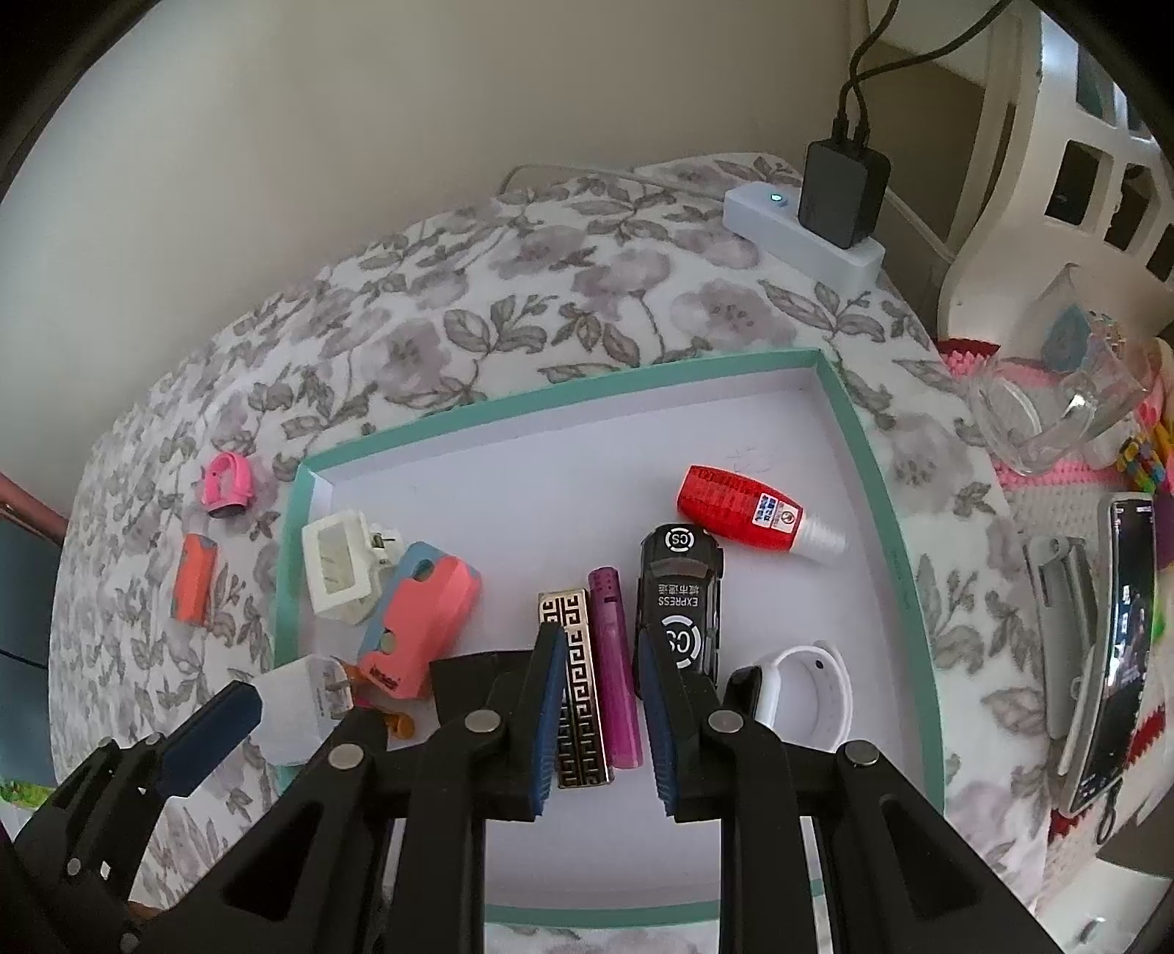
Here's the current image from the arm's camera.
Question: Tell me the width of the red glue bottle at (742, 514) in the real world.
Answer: approximately 27 millimeters

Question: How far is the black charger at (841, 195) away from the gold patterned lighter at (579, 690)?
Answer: approximately 299 millimeters

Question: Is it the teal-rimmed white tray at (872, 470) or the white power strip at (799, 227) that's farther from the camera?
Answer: the white power strip

